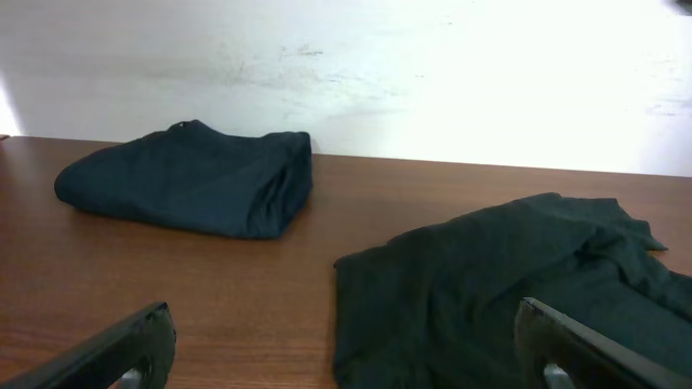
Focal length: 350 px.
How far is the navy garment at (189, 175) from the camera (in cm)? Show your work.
True size ≈ 28.3 cm
Opposite edges: (75, 162), (309, 189)
Apparent size = √((309 − 75)² + (189 − 162)²) = 236 px
Depth = focal length × true size ÷ apparent size = 350 × 28.3 ÷ 236 = 42.0 cm
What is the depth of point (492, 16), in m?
0.529
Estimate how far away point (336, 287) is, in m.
0.342
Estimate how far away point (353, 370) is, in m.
0.267
